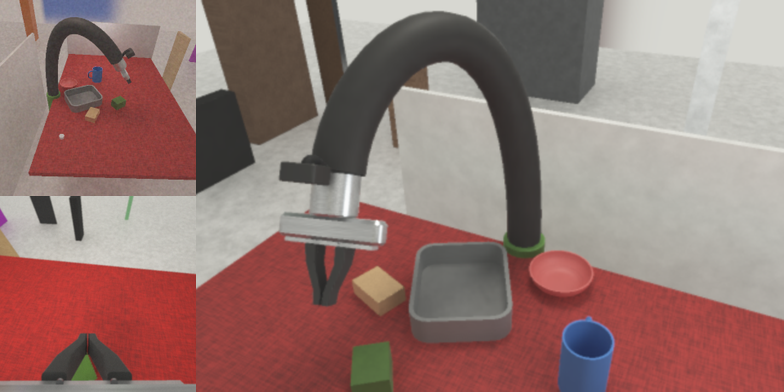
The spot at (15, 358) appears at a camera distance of 29.6 centimetres.
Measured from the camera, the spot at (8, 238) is 191.3 centimetres away.
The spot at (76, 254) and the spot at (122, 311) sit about 151.3 centimetres from each other.
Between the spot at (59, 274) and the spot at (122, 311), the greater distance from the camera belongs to the spot at (59, 274).
